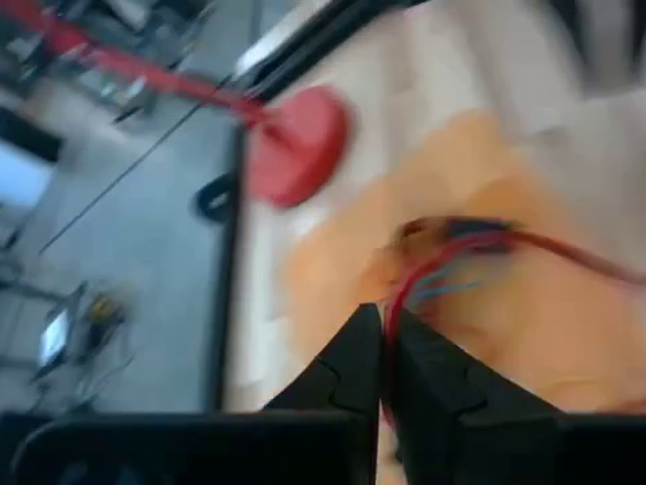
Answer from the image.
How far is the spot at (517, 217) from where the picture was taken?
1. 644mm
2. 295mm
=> 2
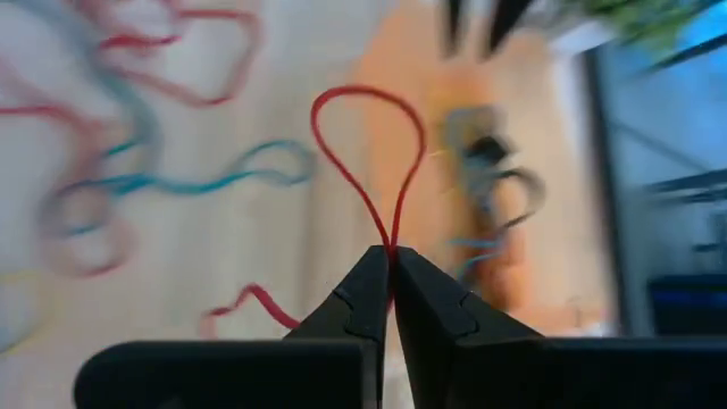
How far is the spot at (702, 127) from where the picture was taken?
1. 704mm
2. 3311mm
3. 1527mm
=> 2
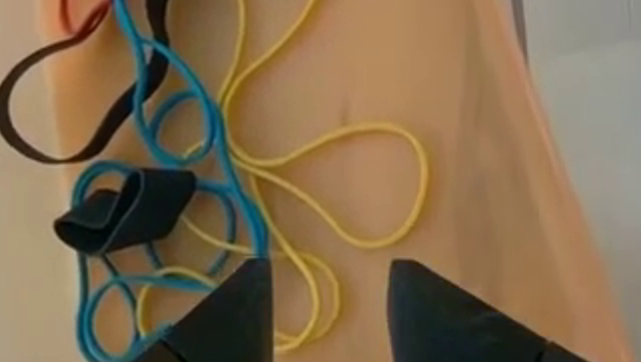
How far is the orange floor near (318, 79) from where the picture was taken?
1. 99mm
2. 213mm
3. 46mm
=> 2
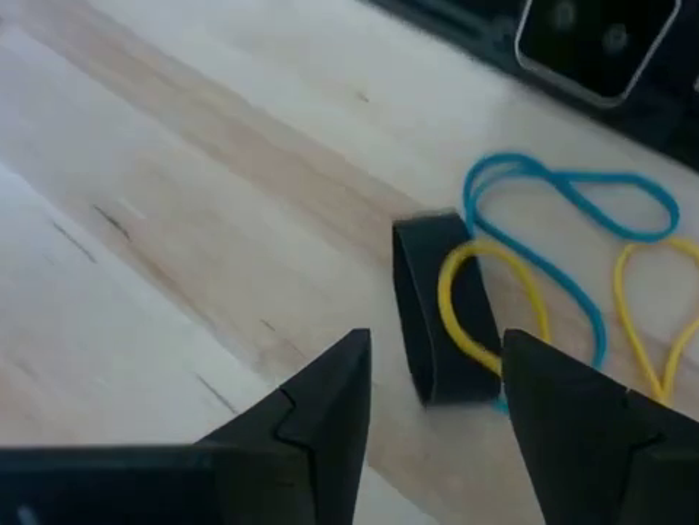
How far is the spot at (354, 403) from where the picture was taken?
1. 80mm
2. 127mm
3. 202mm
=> 1
